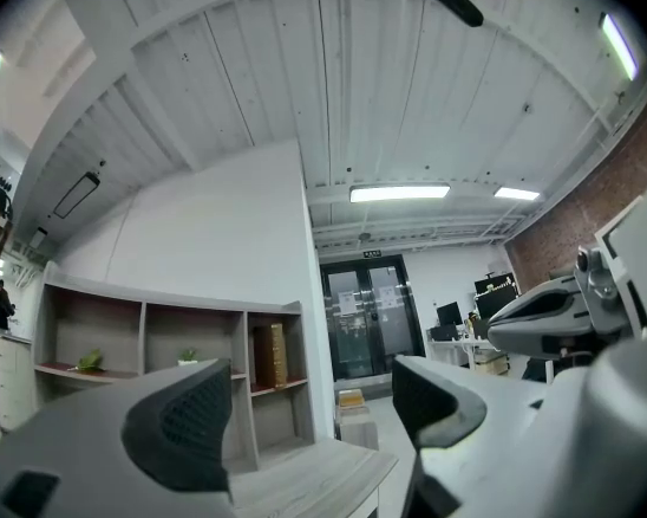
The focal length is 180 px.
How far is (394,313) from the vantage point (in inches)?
130.55

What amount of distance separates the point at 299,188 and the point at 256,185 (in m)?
0.34

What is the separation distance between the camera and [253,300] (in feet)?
2.90

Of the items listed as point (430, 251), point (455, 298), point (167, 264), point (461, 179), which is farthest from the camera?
point (430, 251)

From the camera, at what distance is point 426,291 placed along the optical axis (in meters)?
3.41

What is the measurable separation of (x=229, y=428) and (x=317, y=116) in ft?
6.88

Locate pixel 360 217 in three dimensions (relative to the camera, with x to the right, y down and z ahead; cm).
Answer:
(58.3, -66.0, 275.6)

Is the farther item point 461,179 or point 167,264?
point 461,179

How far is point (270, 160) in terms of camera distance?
4.486ft

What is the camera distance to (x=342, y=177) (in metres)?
2.04

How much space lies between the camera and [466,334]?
199.0 cm

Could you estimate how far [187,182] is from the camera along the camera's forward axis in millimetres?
1355

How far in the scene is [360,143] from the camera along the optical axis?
1.65 metres

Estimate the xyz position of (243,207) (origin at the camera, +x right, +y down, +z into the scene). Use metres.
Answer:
(-0.551, -0.367, 1.159)

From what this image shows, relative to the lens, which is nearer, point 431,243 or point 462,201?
point 462,201

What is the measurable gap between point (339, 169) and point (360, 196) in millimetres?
467

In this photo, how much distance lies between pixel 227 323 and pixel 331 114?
1759 mm

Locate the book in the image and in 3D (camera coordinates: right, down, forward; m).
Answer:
(270,353), at (-0.176, 0.318, 0.538)
